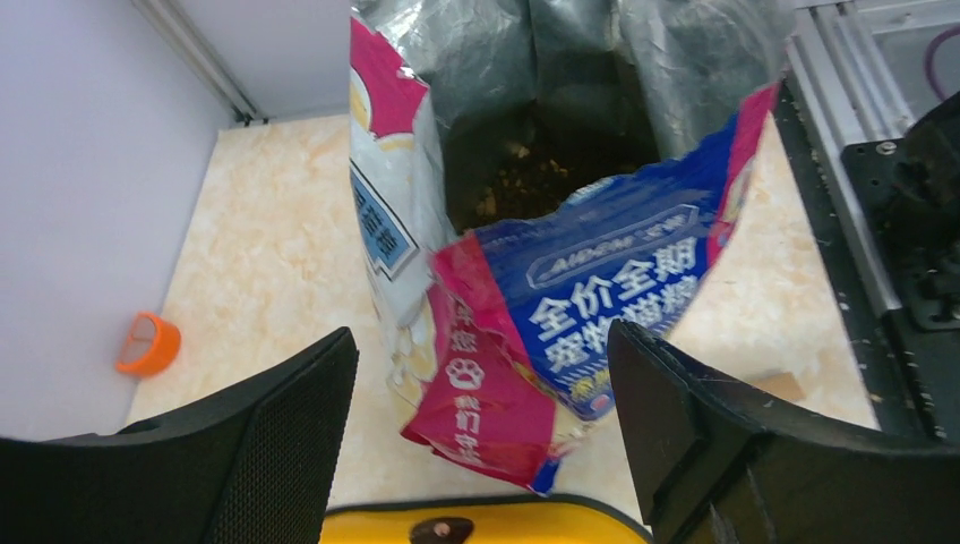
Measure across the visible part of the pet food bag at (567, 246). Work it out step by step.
Actual span ≈ 17.0 cm
Edge pixels: (365, 246), (723, 246)
Span in pixels = 723 − 365 = 358 px
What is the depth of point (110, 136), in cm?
51.8
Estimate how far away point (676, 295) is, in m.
0.24
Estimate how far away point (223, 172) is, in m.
0.65
